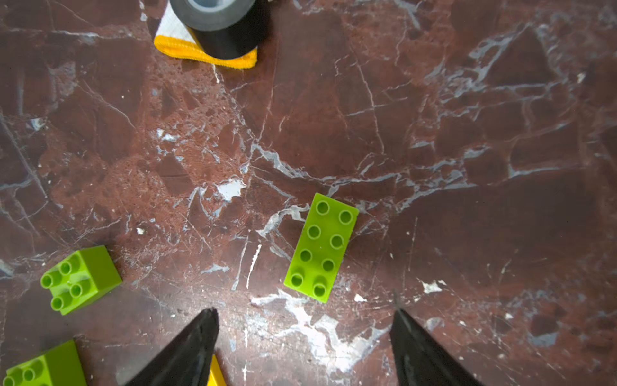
Operator: How much left-right adjustment before the fingers are lined up with the long green brick near (54, 369)?
Robot: Left: 179 mm
Operator: How much left-right adjustment before the fingers are lined up with the long lime-green studded plastic brick near (331, 220)?
Robot: Right: 19 mm
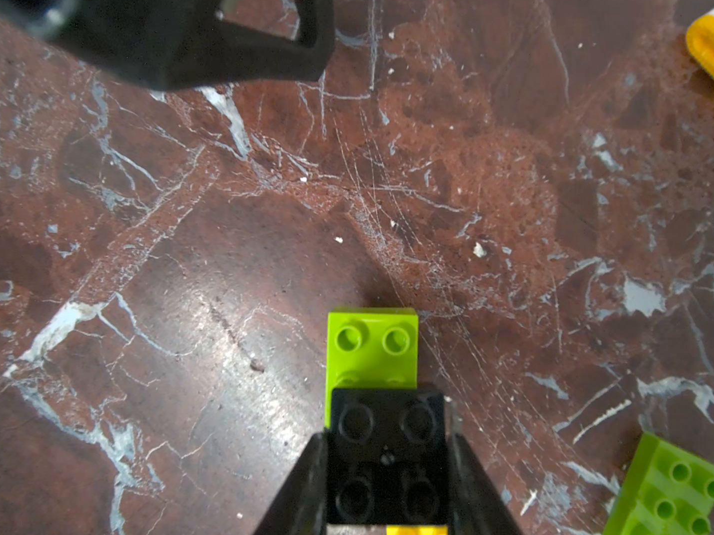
Operator: How much left-right adjustment before the fingers are lined up with the green brick near (674, 487)?
Robot: Right: 123 mm
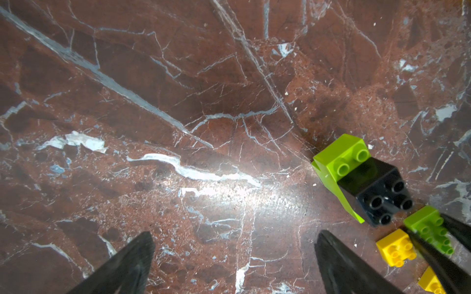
Operator: How much left-right adjustment before the fingers are lined up with the long lime-green studded plastic brick near (346, 153)?
Robot: Right: 81 mm
